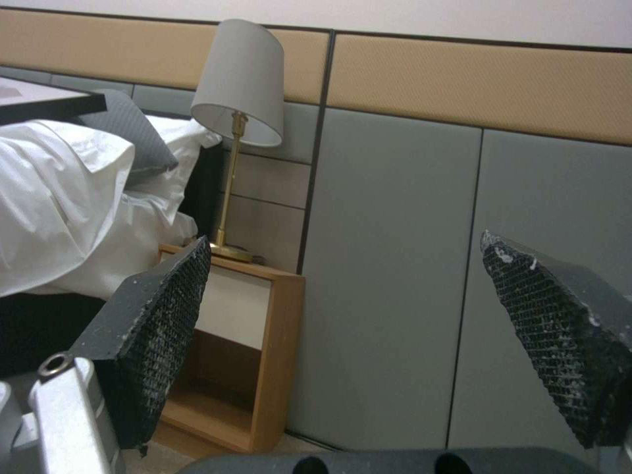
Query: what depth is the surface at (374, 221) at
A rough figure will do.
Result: 110 centimeters
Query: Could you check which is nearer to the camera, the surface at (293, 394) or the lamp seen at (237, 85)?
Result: the lamp seen at (237, 85)
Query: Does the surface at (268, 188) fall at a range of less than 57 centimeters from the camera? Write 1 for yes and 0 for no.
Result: 0
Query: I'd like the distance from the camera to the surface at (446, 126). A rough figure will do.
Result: 108 centimeters
